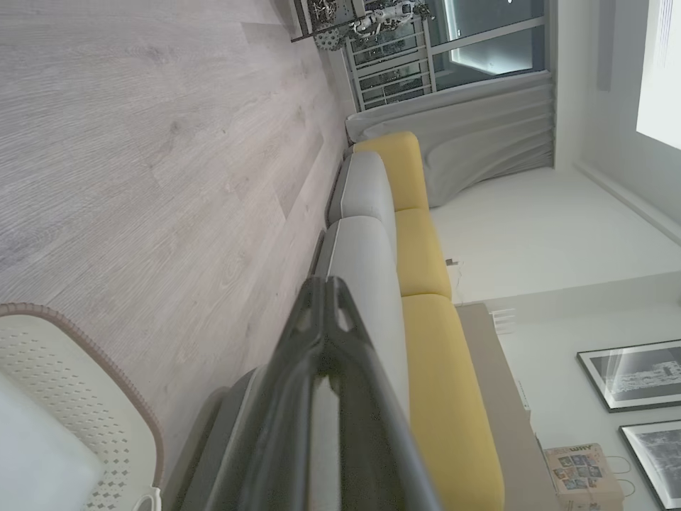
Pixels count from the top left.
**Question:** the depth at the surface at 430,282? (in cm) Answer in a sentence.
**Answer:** From where the picture was taken, the surface at 430,282 is about 222.4 cm away.

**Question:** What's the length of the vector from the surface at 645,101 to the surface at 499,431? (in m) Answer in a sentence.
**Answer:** Taking depth into account, the surface at 645,101 and the surface at 499,431 are 2.713 m apart.

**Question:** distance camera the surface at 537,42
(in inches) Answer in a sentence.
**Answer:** From where the picture was taken, the surface at 537,42 is about 132.8 in away.

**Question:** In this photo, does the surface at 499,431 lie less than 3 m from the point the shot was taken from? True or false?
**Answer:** true

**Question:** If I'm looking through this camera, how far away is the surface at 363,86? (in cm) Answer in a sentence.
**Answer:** The surface at 363,86 is at a depth of 369.3 cm.

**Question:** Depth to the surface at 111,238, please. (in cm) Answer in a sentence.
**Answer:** Measured from the camera, the surface at 111,238 is 59.4 cm away.

